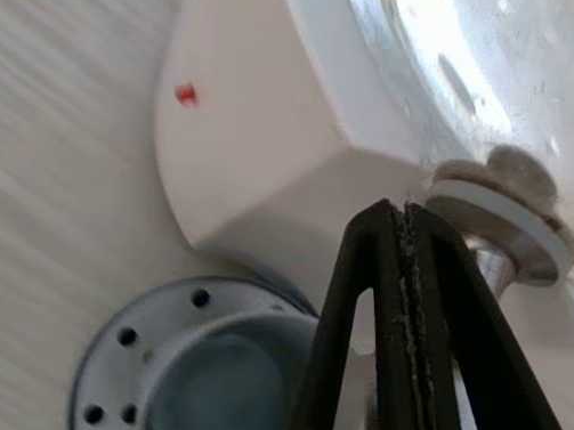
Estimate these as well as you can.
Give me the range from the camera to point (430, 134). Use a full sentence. From the look of it, point (430, 134) is 142 millimetres from the camera.
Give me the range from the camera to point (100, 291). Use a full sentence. From the look of it, point (100, 291) is 357 millimetres from the camera.
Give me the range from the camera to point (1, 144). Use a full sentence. From the look of it, point (1, 144) is 356 millimetres from the camera.
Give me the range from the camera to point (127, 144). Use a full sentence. From the look of it, point (127, 144) is 372 millimetres from the camera.
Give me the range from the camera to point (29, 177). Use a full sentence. From the look of it, point (29, 177) is 357 millimetres from the camera.
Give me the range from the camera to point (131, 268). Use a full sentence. From the look of it, point (131, 268) is 362 millimetres from the camera.
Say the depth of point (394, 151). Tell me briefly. The depth of point (394, 151) is 140 millimetres.
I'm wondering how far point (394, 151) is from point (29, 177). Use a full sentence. In the real scene, point (29, 177) and point (394, 151) are separated by 260 millimetres, point to point.
